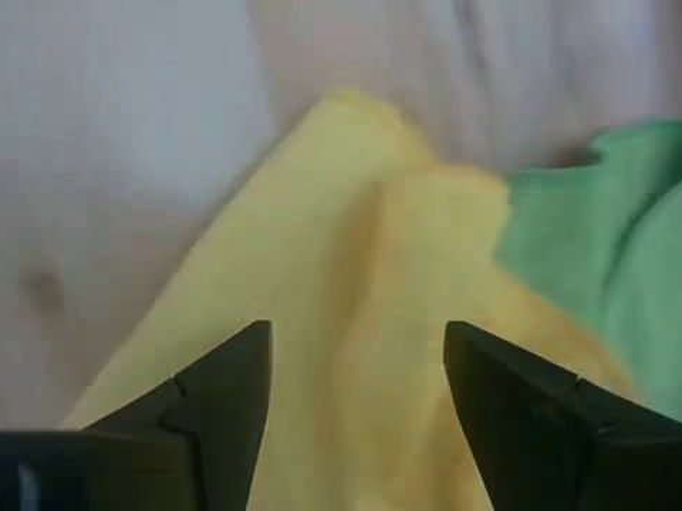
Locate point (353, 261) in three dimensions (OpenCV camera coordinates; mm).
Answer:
(3, 2, 135)

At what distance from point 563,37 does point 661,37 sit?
2.62 inches

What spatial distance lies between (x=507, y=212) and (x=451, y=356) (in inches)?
2.60

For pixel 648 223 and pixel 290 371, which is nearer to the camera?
pixel 290 371

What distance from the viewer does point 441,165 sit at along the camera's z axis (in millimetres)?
148

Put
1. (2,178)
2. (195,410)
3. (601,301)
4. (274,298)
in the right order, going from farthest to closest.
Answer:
(601,301) → (274,298) → (2,178) → (195,410)

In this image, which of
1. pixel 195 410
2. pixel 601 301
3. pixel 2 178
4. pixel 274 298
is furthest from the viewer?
pixel 601 301

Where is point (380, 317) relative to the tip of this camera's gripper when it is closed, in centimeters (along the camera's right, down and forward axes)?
(0.6, -0.1, 2.5)

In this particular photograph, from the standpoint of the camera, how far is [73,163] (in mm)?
109

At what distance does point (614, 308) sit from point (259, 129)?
170 millimetres

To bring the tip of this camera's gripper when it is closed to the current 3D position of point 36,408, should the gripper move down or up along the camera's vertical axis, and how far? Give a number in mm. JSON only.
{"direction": "down", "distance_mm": 18}

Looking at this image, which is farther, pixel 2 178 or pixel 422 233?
pixel 422 233

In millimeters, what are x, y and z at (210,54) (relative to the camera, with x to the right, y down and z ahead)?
(-35, -54, 123)

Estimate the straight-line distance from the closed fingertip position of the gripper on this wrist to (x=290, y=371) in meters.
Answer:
0.03

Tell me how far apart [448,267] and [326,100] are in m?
0.06

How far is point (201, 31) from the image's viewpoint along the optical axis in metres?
0.12

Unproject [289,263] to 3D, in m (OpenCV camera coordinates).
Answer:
(-0.015, 0.002, 0.132)

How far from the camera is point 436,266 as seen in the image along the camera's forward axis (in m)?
0.14

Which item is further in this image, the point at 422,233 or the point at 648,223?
the point at 648,223

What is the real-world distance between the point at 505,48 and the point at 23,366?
0.18 meters

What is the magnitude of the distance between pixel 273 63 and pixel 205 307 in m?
0.07

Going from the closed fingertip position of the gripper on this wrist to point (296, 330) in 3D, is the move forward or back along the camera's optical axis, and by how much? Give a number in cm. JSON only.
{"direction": "forward", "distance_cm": 2.4}

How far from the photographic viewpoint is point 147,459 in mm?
45

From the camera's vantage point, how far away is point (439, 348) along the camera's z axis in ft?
0.46

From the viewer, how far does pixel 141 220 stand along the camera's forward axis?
0.386 feet

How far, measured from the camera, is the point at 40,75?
104 millimetres

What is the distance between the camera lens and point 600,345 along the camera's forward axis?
0.643 feet
